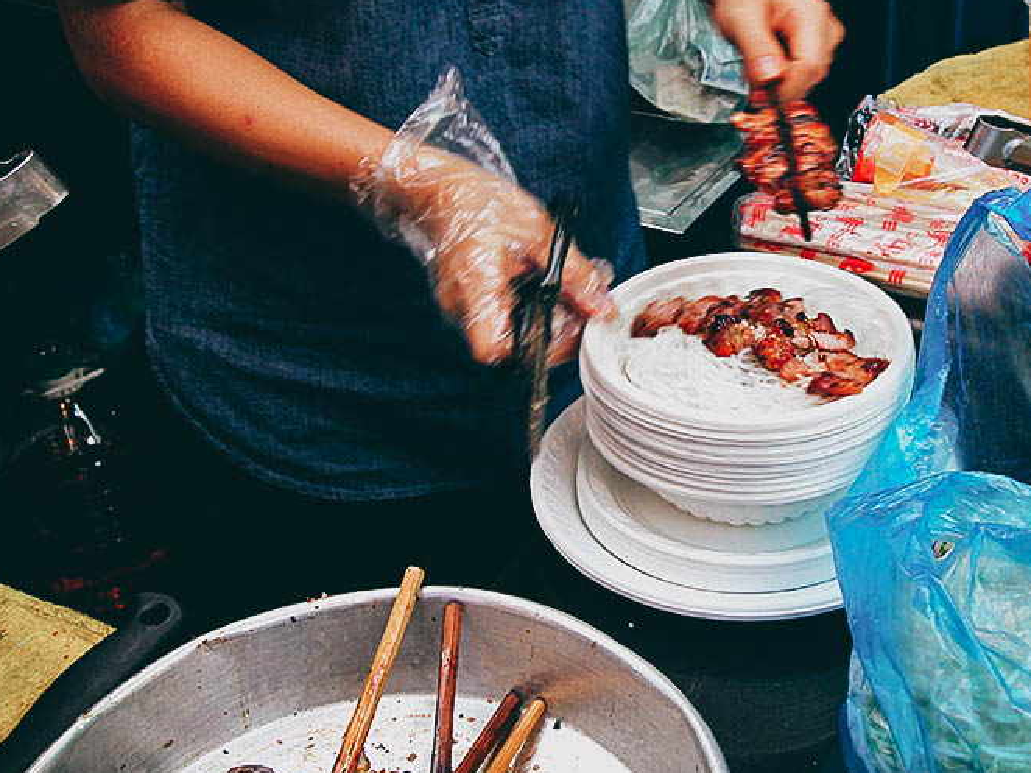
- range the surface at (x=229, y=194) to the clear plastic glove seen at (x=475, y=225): 311 millimeters.
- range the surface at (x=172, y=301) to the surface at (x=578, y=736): 506 millimeters.
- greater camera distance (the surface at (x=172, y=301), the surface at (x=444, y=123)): The surface at (x=172, y=301).
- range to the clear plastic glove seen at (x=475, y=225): 846 millimeters.
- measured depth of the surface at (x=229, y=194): 1081 millimeters.
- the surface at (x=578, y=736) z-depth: 844 millimeters.
